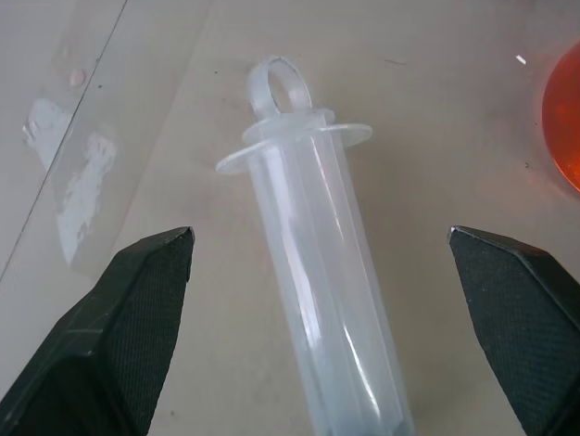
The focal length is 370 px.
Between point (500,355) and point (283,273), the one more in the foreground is point (500,355).
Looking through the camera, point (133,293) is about 6.4 centimetres away.
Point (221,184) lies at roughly 14.7 centimetres from the camera.
